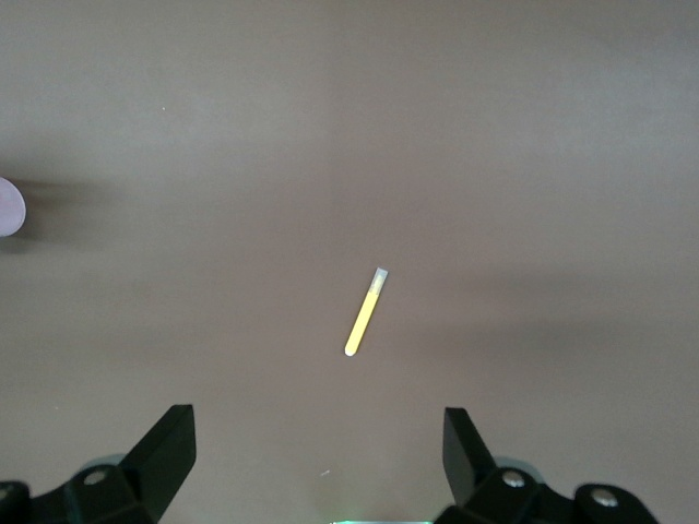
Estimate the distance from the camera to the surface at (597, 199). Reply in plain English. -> Maybe 558 millimetres.
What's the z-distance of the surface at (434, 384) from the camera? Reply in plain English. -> Roughly 614 millimetres from the viewpoint.
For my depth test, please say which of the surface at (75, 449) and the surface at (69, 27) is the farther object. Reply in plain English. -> The more distant is the surface at (75, 449).
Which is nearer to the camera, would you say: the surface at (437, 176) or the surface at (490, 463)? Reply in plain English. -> Should be the surface at (490, 463).
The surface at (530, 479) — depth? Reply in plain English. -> It's roughly 104 millimetres from the lens.
